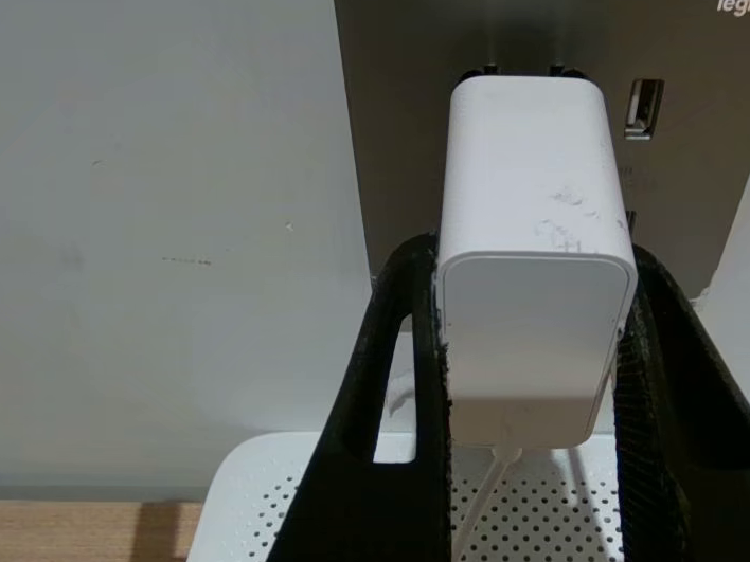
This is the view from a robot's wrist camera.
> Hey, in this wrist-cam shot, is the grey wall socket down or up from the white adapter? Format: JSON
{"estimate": "up"}
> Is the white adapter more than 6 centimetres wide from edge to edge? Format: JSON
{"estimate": false}
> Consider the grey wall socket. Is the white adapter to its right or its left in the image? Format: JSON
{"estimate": "left"}
